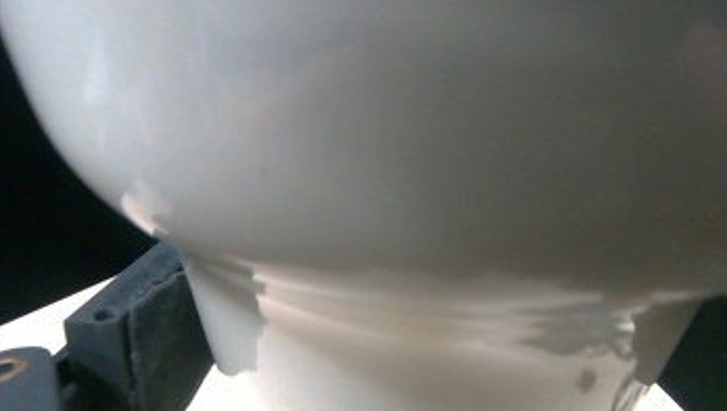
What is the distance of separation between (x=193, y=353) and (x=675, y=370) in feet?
0.270

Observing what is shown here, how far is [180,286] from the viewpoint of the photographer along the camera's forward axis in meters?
0.075

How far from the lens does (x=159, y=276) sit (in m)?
0.073

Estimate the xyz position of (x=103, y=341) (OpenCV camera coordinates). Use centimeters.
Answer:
(-3.6, 1.9, 6.3)

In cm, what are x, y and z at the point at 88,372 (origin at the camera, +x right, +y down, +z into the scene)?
(-3.9, 2.4, 6.5)

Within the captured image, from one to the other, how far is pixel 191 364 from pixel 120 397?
1.4cm

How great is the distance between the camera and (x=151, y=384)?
69 mm

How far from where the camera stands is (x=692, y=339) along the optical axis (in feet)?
0.231

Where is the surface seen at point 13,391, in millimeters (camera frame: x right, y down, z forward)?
(-43, 23, 57)

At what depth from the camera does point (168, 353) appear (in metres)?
0.073

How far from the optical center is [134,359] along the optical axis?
0.066 metres

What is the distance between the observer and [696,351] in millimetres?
70

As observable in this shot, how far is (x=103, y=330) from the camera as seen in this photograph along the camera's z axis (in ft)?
0.206

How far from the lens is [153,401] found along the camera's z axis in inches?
2.73
